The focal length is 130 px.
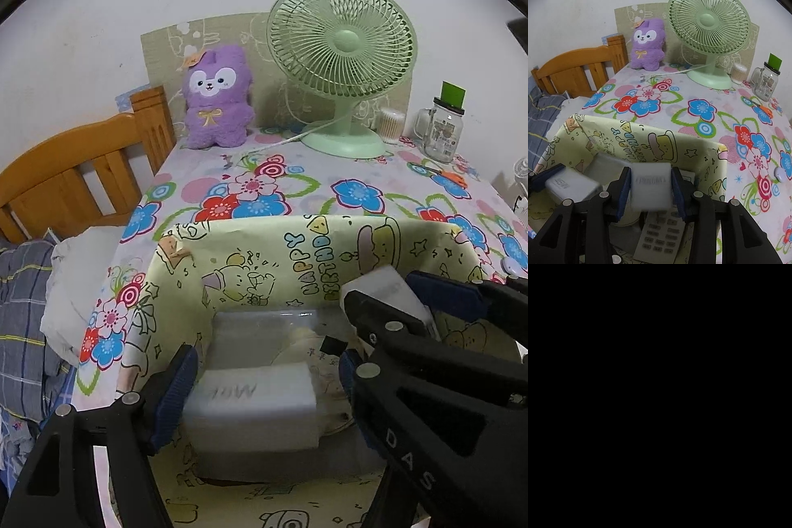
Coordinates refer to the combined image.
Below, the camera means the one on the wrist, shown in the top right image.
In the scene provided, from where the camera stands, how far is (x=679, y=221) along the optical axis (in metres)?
0.107

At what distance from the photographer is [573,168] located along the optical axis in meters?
0.148

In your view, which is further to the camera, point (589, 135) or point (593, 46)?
point (593, 46)

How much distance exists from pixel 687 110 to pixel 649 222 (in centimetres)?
24.1

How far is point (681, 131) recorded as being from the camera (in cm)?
24.6

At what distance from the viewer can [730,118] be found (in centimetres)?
27.3

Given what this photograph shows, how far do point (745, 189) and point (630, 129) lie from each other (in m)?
0.214

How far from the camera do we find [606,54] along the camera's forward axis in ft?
1.521

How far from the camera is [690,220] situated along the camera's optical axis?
0.064 meters

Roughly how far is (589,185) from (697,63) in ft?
1.820

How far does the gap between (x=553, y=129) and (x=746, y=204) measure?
0.588 meters

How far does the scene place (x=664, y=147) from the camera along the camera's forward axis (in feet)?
0.431

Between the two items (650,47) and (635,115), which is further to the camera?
(650,47)

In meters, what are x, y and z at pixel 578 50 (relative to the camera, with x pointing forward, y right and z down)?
(0.450, -0.412, -0.439)

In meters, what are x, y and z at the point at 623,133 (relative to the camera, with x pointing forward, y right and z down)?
(0.133, -0.039, 0.002)

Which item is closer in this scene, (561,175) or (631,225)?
(561,175)

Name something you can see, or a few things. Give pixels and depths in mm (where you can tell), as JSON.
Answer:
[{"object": "glass jar mug", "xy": [766, 83]}, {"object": "small white disc", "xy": [780, 174]}, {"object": "barcode", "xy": [650, 182], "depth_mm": 101}, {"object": "swab tub", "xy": [740, 73], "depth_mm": 365}, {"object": "purple plush", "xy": [647, 44], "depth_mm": 364}, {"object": "green desk fan", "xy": [708, 40], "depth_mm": 230}]

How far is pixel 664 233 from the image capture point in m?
0.098
